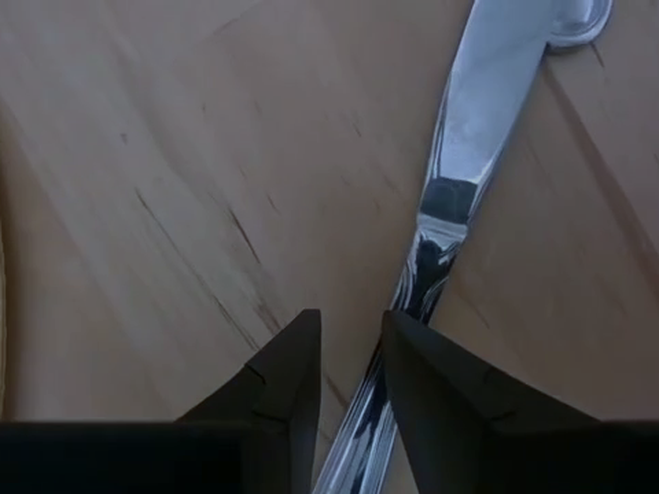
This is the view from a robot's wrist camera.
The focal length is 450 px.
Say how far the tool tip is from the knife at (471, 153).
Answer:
Approximately 5.2 cm.
